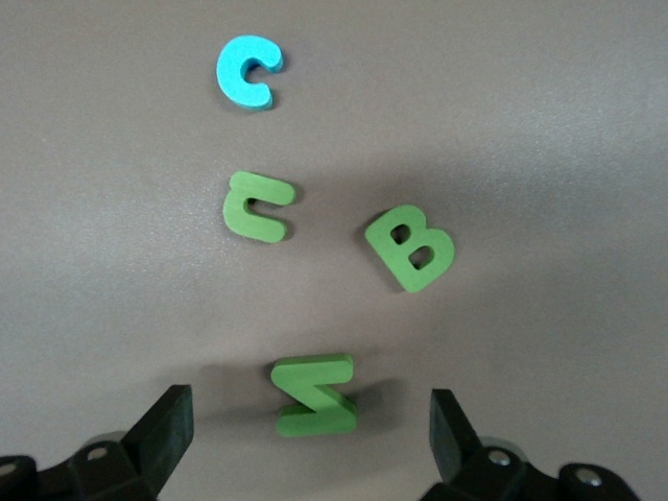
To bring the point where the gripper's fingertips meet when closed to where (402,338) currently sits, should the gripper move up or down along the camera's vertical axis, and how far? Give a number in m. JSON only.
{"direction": "up", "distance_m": 0.029}

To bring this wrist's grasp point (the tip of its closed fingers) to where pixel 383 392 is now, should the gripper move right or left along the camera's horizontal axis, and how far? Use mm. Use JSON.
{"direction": "right", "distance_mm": 29}

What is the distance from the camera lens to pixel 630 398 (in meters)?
0.166

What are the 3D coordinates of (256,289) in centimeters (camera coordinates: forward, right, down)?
(16.0, -3.2, 1.4)

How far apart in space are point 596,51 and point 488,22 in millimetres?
43

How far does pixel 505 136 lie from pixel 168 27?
0.440 feet

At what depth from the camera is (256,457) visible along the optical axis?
0.167m

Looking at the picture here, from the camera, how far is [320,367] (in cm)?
15.6

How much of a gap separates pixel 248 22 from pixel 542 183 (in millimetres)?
128

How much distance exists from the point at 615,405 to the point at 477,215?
0.099 metres

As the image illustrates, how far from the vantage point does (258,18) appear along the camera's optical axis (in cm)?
15.0

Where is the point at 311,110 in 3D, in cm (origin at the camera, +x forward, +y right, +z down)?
(15.4, -1.0, -5.5)

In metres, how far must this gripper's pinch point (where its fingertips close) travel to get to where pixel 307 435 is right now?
0.012

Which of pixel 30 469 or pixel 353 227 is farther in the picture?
pixel 353 227

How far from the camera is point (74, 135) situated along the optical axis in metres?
0.153

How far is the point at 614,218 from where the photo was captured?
6.26 inches

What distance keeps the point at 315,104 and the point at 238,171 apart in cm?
3.9

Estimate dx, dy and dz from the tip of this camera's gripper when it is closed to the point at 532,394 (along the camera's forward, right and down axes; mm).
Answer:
(1, 91, -5)

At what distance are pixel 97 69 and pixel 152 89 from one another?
0.022 metres

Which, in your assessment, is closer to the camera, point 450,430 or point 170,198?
point 450,430

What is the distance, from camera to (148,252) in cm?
15.8

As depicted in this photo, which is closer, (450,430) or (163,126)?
(450,430)

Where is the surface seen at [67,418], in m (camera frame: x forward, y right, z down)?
(0.164, -0.110, 0.067)

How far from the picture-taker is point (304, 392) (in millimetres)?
157

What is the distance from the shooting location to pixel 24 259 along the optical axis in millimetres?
157
